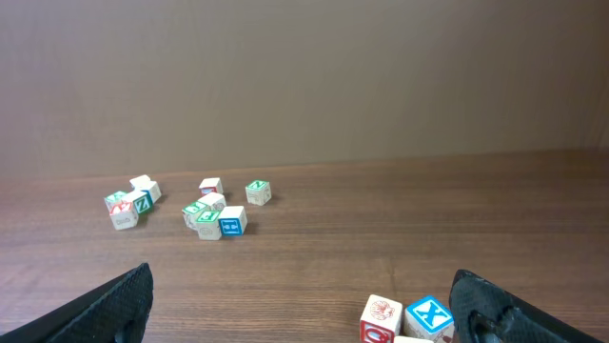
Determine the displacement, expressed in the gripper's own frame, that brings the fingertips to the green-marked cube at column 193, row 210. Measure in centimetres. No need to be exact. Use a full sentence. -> It's 16 centimeters left, 17 centimeters down and 31 centimeters forward in the gripper's frame.
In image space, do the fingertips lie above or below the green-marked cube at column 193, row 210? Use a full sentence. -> The fingertips appear below the green-marked cube at column 193, row 210 in the image.
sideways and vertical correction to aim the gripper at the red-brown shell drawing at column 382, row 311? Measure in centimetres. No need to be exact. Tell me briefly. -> The offset is 7 centimeters right and 15 centimeters down.
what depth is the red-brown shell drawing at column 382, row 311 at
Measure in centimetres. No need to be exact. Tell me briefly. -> Somewhere near 27 centimeters.
